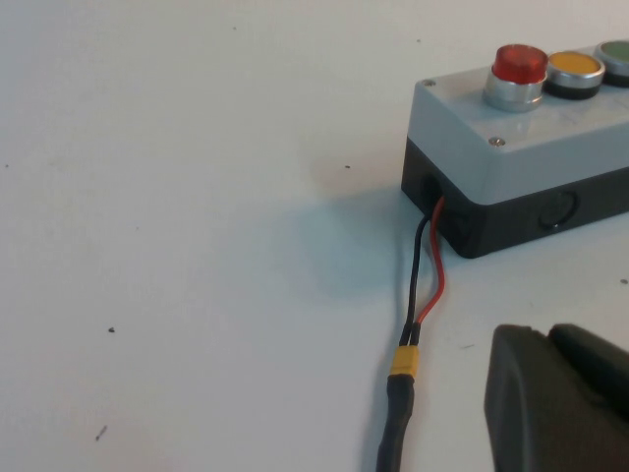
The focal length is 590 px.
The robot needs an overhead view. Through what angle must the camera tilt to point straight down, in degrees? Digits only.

48

